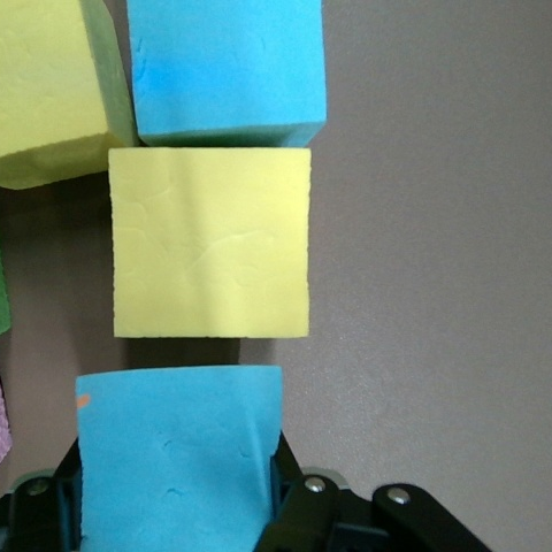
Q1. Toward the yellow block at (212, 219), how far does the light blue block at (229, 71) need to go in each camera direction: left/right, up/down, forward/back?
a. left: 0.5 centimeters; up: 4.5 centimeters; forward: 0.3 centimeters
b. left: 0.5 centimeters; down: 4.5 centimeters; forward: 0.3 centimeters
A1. b

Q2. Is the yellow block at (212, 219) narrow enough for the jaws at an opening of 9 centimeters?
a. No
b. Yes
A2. b

